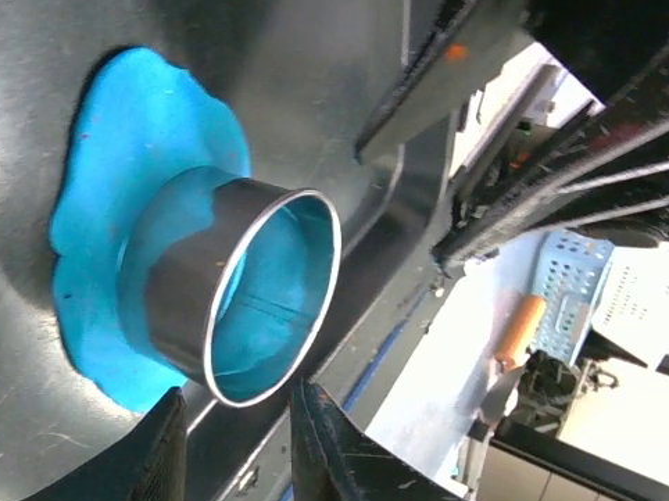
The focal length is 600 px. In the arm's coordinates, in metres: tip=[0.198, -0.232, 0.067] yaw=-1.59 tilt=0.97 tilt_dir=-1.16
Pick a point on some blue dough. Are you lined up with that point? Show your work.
Blue dough: pixel (157, 129)
Going straight down, the gripper lands at: (181, 368)
Gap right in the image ≈ 0.026 m (measured parallel to the ground, though from here the point appears left of the landing spot)
Gap up in the image ≈ 0.055 m
Image right, in the arm's axes = (cos(yaw), sin(yaw)) = (cos(-1.59), sin(-1.59)) = (-0.019, -1.000)
Image up, in the arm's axes = (-sin(yaw), cos(yaw)) = (1.000, -0.019)
Move = gap right * image right + gap up * image up = 0.026 * (-0.019, -1.000) + 0.055 * (1.000, -0.019) = (0.055, -0.027) m
Goal = tip + move = (0.198, -0.232) + (0.055, -0.027) = (0.253, -0.259) m
Distance to move = sqrt(0.055^2 + (-0.027)^2) = 0.061 m
Lined up (within 0.02 m)? 0.061 >= 0.02, so no
